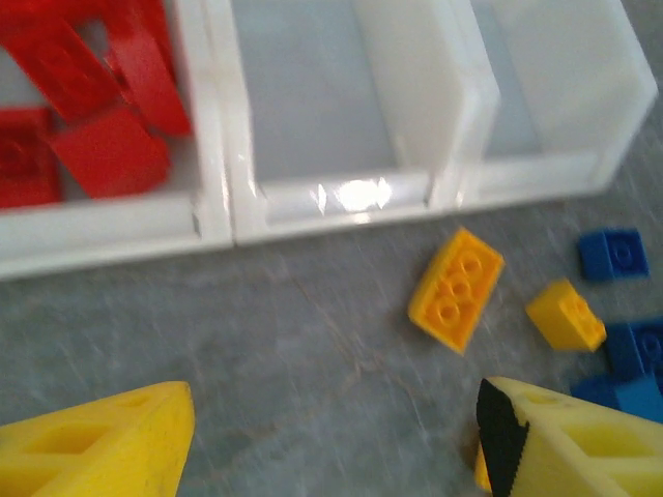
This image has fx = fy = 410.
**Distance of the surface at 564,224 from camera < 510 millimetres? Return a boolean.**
true

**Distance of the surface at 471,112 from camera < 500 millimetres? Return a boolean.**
true

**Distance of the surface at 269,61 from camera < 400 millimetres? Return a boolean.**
true

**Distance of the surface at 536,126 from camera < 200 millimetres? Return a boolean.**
false

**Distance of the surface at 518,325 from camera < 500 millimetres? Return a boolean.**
true

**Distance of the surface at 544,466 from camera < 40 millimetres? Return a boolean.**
false

